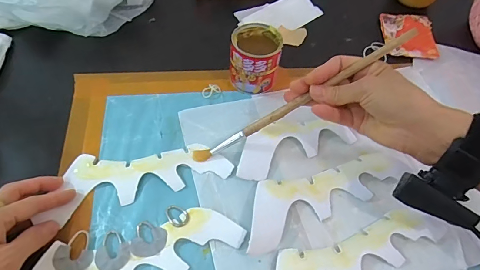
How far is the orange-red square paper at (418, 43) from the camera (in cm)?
56.2
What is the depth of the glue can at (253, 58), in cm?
45.9
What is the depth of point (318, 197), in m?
0.37
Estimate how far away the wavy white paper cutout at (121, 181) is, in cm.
38.9
